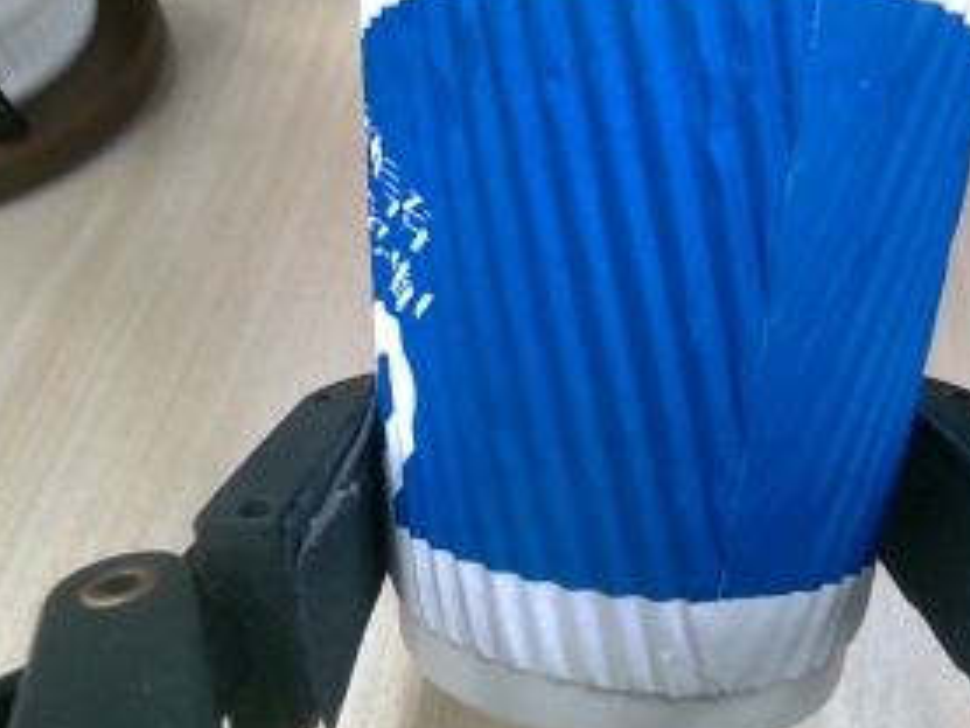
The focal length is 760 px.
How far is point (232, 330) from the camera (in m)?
0.15
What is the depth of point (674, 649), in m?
0.06
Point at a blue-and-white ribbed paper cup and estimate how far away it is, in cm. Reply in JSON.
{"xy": [670, 131], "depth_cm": 5.5}
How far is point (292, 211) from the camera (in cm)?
17.2
